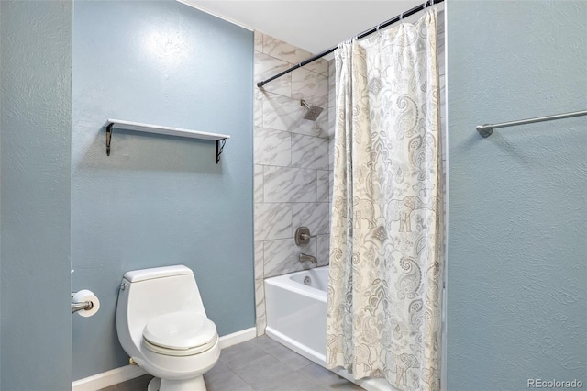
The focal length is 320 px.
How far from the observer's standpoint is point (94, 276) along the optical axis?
1.92 m

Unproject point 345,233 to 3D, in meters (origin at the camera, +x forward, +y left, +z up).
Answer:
(1.96, -0.32, -0.23)

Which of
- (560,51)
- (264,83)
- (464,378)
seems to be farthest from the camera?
(264,83)

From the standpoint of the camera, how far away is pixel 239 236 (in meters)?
2.55

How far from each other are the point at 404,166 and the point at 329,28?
1563 millimetres

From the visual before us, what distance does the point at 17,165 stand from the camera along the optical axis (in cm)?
54

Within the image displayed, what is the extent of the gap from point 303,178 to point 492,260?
1962 millimetres

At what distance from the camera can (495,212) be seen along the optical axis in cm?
119

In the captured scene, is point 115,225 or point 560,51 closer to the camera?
point 560,51

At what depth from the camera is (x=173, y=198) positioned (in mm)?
2223

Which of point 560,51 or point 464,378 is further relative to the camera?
point 464,378

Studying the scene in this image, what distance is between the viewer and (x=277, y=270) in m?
2.78

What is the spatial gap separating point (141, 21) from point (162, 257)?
5.13 ft

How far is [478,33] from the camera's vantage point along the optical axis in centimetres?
124

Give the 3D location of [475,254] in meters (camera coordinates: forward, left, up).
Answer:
(1.23, -0.70, -0.23)

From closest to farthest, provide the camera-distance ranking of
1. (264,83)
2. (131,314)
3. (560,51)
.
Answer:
(560,51)
(131,314)
(264,83)

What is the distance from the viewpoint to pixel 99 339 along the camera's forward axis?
76.4 inches

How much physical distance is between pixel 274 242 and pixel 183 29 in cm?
176

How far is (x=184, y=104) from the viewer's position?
2.28 meters

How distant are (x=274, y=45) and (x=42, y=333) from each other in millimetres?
2713

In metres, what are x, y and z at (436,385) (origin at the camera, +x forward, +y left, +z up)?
(1.58, -0.70, -0.93)

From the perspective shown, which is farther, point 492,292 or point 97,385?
point 97,385

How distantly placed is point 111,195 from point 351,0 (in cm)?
208
